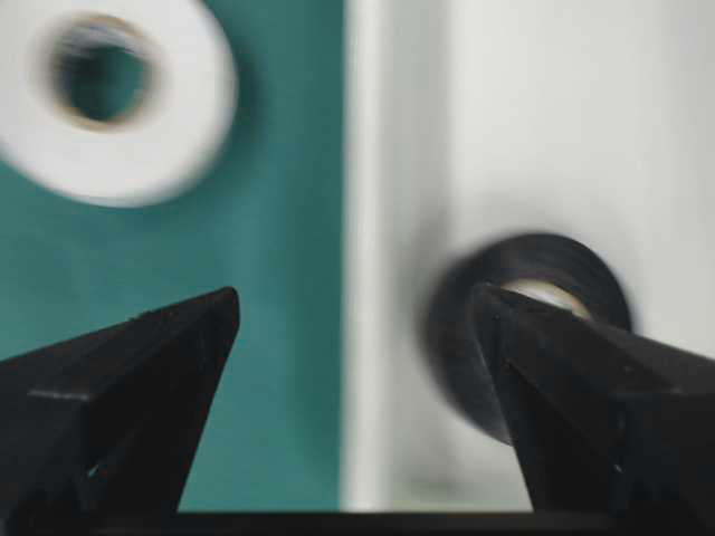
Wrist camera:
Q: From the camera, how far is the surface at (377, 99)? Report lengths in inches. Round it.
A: Estimated at 8 inches.
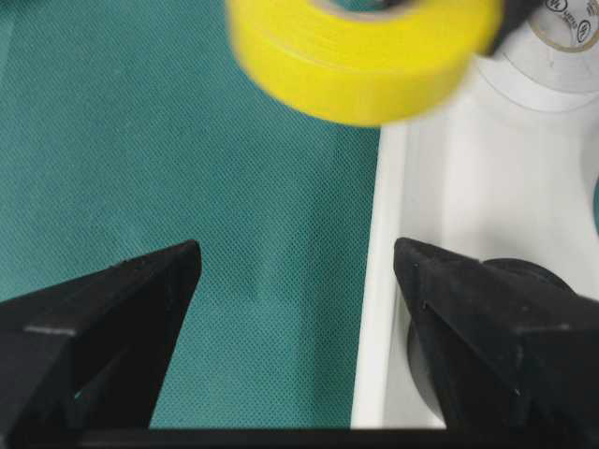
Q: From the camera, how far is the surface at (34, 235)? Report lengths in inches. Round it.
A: Estimated at 9 inches.
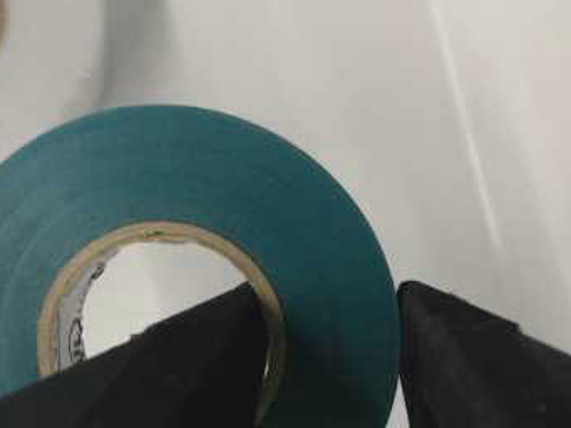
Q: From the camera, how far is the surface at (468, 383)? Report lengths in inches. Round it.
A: Estimated at 4 inches.
